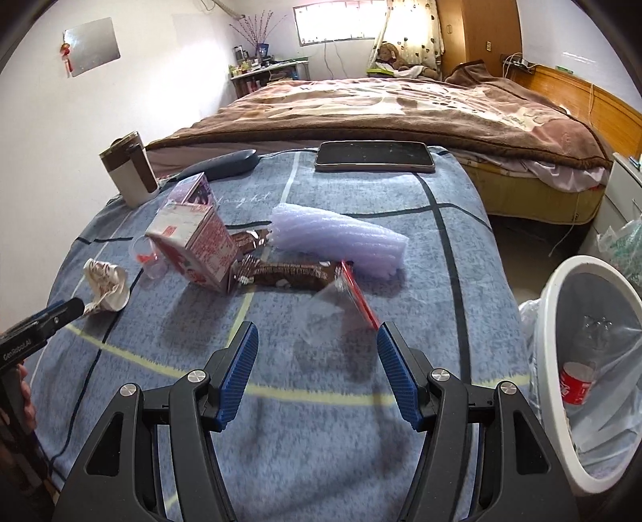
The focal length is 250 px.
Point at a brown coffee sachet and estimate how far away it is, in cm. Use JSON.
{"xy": [306, 276], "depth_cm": 18.2}
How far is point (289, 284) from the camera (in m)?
0.188
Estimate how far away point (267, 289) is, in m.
0.189
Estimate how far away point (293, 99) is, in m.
1.013
